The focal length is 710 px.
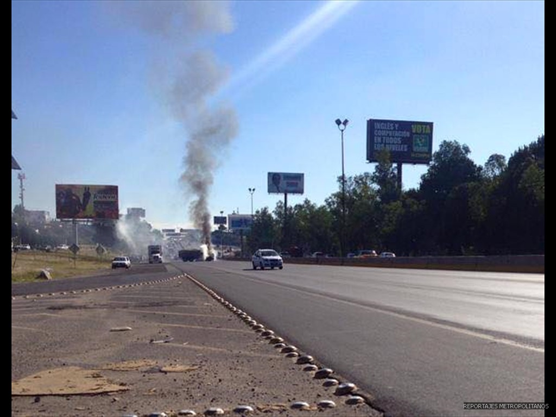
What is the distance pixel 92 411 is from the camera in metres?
7.39

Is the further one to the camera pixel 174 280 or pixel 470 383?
pixel 174 280

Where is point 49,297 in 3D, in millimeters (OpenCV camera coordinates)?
(-8588, 3339, 26594)

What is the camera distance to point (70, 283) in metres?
40.6

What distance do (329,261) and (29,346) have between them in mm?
62727

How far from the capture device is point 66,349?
1188 cm

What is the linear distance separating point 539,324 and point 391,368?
18.9 feet

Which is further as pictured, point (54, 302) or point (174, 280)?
point (174, 280)

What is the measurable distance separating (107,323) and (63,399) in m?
8.47

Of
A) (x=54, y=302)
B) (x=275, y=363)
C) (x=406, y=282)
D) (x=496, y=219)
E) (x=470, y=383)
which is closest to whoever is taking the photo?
(x=470, y=383)

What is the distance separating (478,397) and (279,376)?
2674 millimetres

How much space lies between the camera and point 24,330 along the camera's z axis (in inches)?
588

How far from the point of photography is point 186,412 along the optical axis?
7191 mm

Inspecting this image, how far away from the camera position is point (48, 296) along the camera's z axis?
27.0 m

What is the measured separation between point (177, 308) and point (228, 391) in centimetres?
1222

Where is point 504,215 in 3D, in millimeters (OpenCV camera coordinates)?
(21671, 702, 67750)

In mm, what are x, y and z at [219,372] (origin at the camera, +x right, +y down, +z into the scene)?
(-799, 2221, 9594)

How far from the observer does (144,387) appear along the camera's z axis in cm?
855

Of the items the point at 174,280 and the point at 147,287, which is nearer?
the point at 147,287

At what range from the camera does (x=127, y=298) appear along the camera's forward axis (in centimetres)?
2497

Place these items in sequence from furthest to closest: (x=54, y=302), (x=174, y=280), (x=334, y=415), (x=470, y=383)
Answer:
(x=174, y=280) → (x=54, y=302) → (x=470, y=383) → (x=334, y=415)

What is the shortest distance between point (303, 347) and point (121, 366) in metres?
3.27

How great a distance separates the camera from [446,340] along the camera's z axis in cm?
1214
